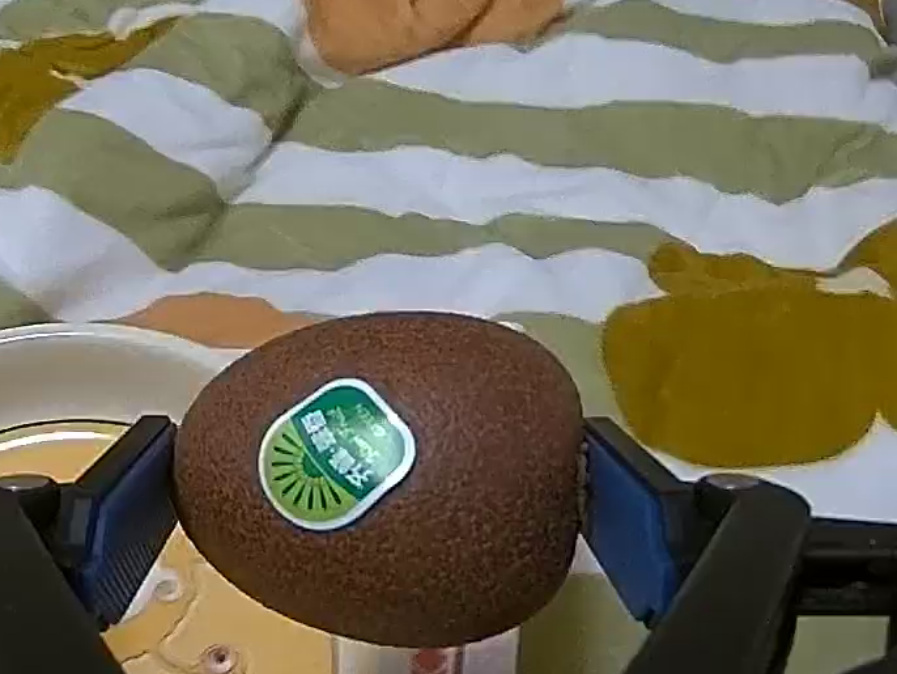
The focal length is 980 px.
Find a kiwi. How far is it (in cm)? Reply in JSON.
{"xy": [381, 475], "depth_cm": 11.1}
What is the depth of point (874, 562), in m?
0.081
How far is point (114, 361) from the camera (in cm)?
28.9
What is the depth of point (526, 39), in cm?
76.2
